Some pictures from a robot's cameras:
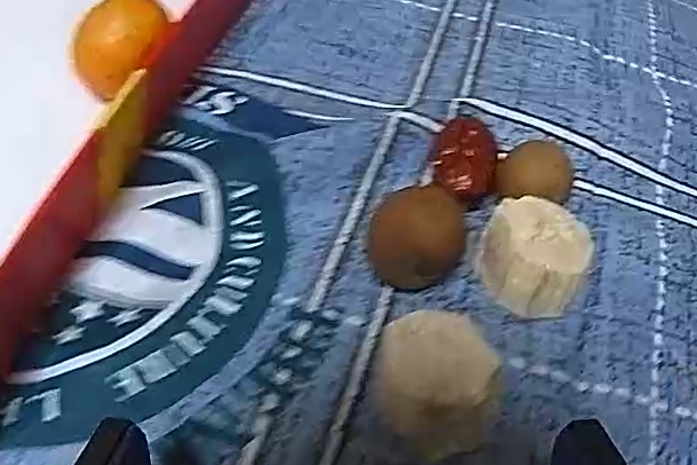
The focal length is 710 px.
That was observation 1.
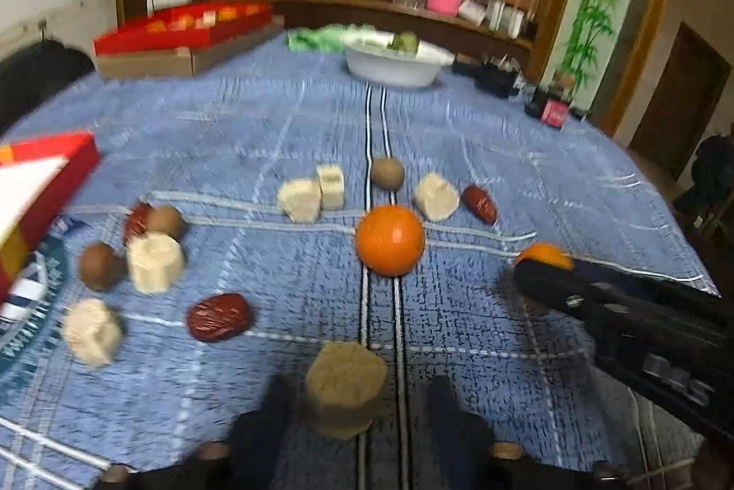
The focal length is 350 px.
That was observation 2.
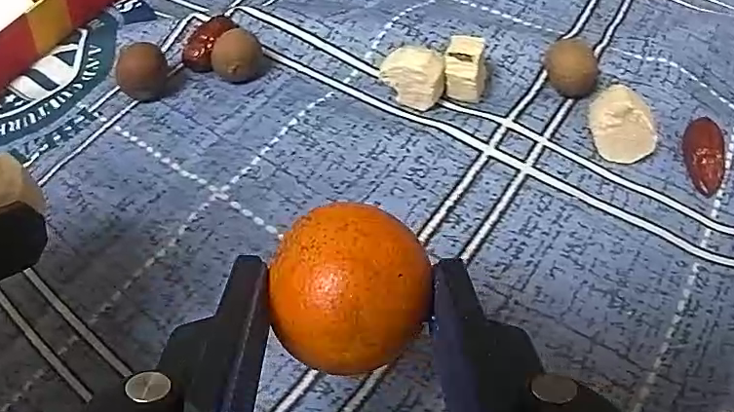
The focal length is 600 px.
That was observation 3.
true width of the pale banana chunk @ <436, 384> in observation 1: 2.7 centimeters
